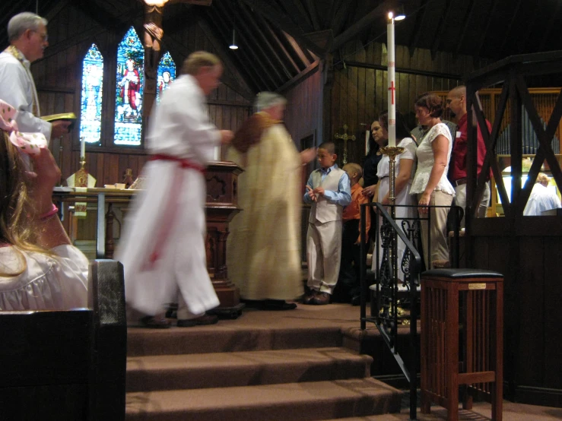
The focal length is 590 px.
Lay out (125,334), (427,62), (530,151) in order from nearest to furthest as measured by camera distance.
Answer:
(125,334), (530,151), (427,62)

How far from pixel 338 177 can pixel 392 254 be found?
1546 millimetres

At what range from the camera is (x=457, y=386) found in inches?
126

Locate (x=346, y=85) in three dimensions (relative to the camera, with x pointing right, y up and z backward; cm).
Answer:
(111, 213, -1007)

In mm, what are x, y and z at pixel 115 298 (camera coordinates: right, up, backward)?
(-313, -167, -1122)

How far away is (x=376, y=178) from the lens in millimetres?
5680

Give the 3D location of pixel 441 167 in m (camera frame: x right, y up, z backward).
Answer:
(1.15, 0.31, -4.25)

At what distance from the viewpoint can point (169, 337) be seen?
3580 mm

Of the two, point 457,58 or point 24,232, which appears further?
point 457,58

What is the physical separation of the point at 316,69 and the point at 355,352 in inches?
297

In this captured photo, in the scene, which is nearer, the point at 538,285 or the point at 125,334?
the point at 125,334

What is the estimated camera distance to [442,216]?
4.40 m

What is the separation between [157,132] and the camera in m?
3.62

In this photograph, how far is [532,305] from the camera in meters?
3.79

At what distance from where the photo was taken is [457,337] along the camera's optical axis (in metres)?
3.21

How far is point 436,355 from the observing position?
3.34 meters

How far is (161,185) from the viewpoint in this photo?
11.7ft

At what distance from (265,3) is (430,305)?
727 centimetres

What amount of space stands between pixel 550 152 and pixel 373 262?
2101mm

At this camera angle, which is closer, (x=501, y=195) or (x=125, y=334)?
(x=125, y=334)

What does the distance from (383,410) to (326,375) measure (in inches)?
15.9

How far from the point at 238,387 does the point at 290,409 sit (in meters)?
0.35

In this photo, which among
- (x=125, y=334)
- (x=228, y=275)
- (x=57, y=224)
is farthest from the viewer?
(x=228, y=275)
